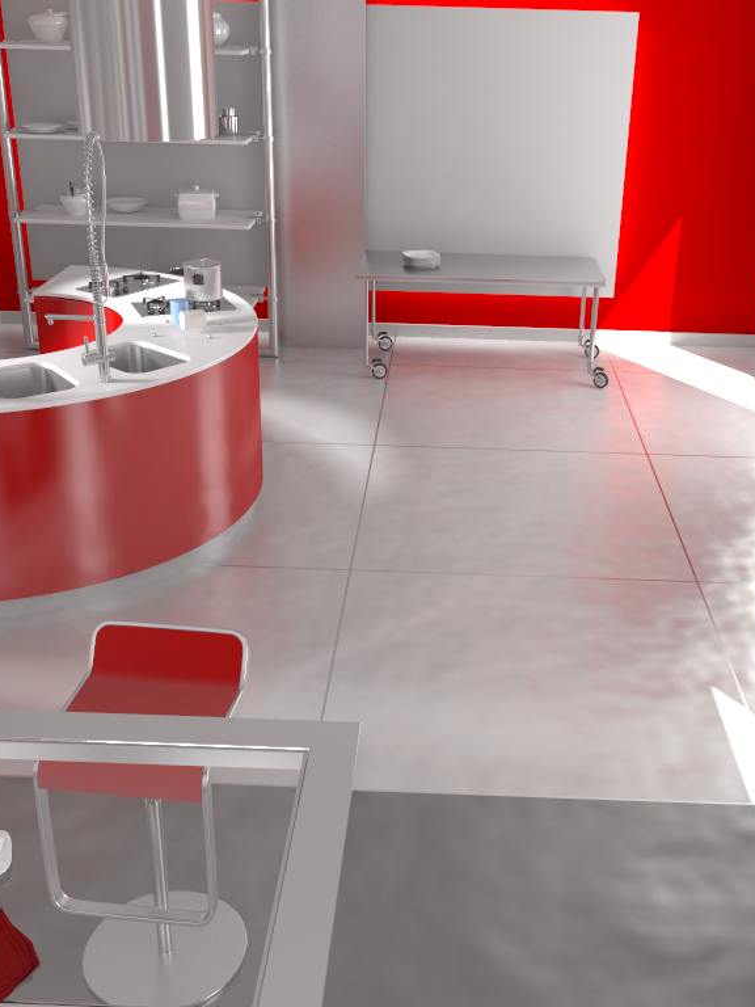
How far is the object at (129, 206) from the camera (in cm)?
756.9
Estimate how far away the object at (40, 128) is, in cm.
720.3
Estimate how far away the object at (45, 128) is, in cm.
719.7
